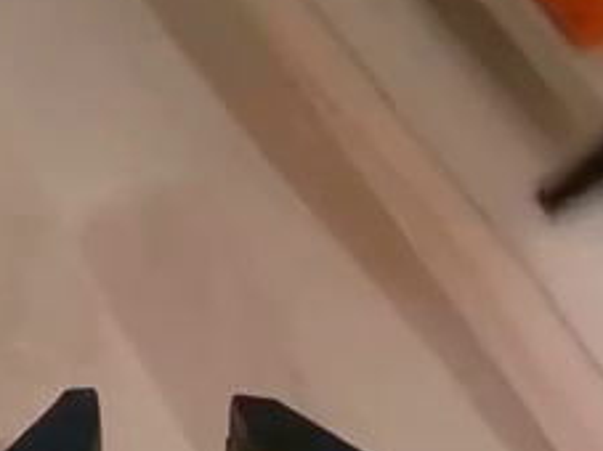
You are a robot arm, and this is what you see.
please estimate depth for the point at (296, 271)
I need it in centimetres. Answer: 27.1 centimetres
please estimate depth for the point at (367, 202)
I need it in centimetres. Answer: 28.5 centimetres
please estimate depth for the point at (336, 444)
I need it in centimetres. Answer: 9.2 centimetres
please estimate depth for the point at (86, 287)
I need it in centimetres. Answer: 25.2 centimetres
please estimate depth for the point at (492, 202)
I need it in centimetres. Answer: 29.6 centimetres
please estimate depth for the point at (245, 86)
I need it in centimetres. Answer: 29.0 centimetres
